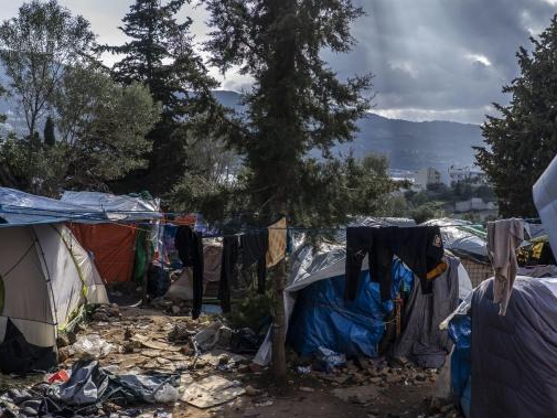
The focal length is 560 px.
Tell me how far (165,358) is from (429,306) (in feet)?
16.3

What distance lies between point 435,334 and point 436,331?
0.07 m

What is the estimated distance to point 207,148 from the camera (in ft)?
106

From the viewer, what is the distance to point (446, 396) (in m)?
7.43

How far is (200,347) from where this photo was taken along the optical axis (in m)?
10.7

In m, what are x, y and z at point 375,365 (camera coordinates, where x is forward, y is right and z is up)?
(9.76, 1.73, -2.79)

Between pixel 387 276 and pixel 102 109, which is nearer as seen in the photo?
pixel 387 276

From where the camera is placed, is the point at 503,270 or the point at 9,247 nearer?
the point at 503,270

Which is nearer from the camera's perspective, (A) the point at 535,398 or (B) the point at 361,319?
(A) the point at 535,398

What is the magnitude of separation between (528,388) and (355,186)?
4547 mm

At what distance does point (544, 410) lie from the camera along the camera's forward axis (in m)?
5.00

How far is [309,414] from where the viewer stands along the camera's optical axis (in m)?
7.92

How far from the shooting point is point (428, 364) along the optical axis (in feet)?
32.7

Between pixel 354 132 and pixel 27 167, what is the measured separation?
14.8 m

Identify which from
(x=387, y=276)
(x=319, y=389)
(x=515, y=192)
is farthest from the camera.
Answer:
(x=515, y=192)

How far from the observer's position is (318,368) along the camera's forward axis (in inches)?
379

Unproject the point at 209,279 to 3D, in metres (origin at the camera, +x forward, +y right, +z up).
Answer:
(15.04, -1.85, -1.90)

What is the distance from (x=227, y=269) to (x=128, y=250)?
8.85 meters

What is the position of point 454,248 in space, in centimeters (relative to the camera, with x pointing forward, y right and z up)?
(1401, 453, -102)

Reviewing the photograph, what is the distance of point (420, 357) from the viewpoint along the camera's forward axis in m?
10.1

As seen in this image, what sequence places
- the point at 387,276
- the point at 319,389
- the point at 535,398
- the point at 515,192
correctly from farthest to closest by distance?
the point at 515,192 > the point at 319,389 > the point at 387,276 > the point at 535,398

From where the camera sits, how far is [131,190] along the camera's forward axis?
1037 inches

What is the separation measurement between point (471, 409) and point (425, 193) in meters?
69.6
